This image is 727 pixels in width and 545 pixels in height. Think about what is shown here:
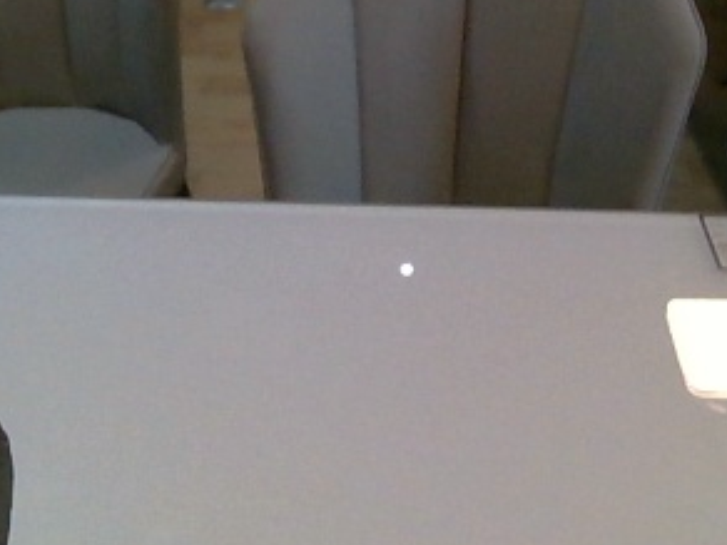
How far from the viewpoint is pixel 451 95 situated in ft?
3.567

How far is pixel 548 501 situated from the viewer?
1.866 feet

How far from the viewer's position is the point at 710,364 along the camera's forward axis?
66.6cm

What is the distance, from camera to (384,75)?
1.068 metres

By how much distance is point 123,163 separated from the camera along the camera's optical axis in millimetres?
1463

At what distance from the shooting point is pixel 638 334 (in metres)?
0.696

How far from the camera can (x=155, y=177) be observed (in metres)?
1.441

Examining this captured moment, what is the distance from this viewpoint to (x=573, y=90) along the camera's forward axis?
3.469 ft

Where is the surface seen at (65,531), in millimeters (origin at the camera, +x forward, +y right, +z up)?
(540, -162, -141)

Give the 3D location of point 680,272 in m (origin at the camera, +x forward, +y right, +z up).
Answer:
(0.760, 0.241, 0.000)

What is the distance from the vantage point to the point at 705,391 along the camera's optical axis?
2.120 ft

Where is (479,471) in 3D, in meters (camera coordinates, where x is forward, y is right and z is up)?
(0.587, 0.067, -0.116)
